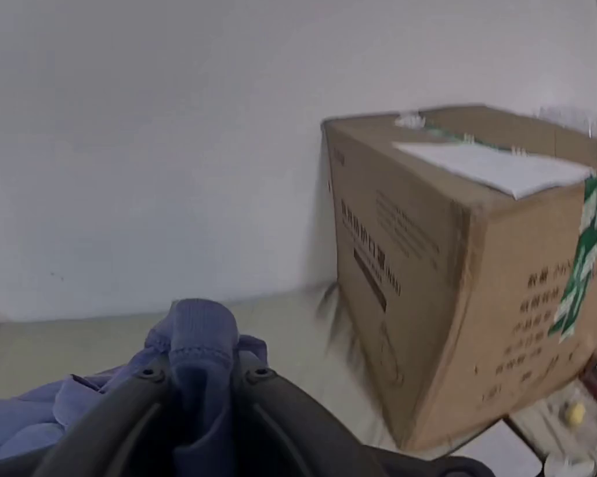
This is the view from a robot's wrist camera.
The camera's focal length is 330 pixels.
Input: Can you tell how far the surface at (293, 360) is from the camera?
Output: approximately 0.794 metres
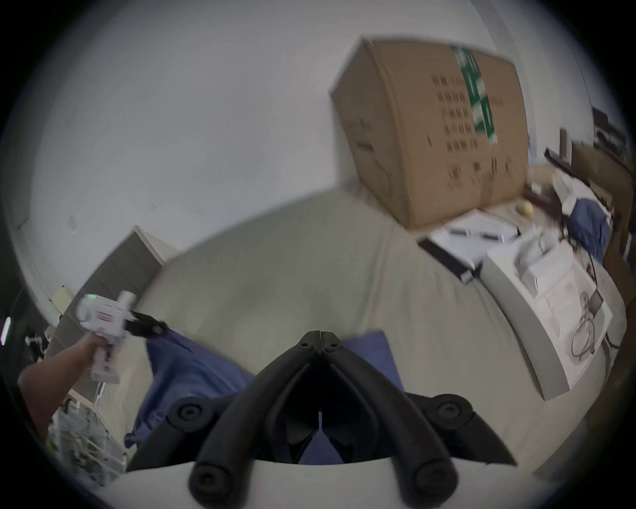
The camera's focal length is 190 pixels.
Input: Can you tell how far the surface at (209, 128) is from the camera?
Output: approximately 0.726 metres
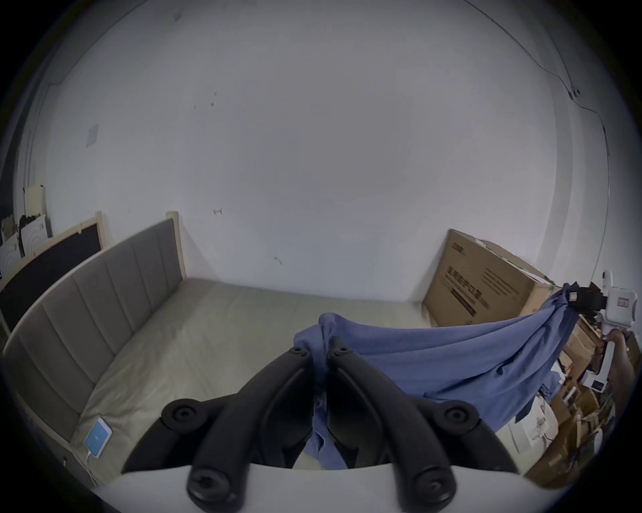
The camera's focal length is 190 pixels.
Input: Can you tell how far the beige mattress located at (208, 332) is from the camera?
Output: approximately 0.644 metres
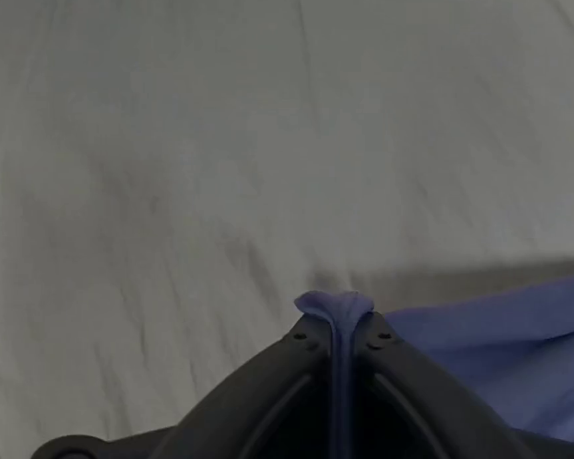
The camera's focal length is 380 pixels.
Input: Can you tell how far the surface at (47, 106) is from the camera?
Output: approximately 0.271 metres
